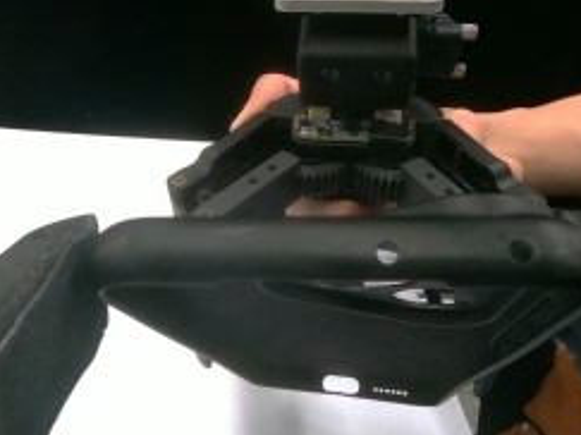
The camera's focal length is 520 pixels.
Point (142, 44) sits 0.848m from the camera.
Seen from the camera, of point (8, 230) and point (388, 120) the further one is point (8, 230).
The estimated depth of point (56, 316) from the camera is 0.078m.
The distance between the lens and point (388, 13) is 0.180m.
Between point (235, 173) and point (577, 44), the lens is nearest to point (235, 173).
From point (142, 44) to point (388, 13) it is 0.758m.
In the real scene, point (235, 173) and point (8, 230) are separated by 0.220m, point to point.
